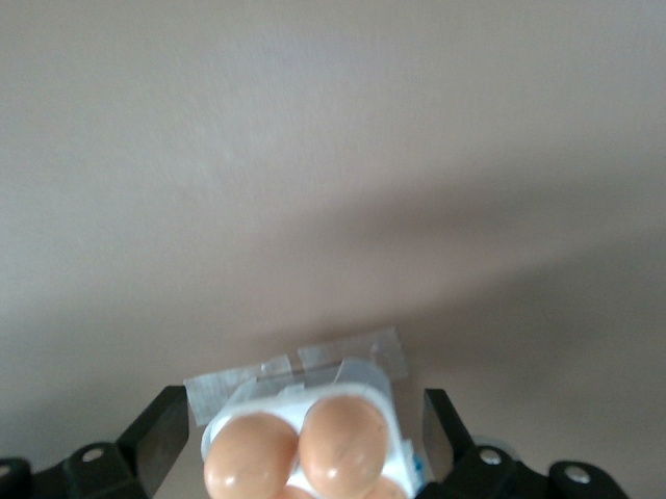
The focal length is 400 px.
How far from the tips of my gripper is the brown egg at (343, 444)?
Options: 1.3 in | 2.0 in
1.3 in
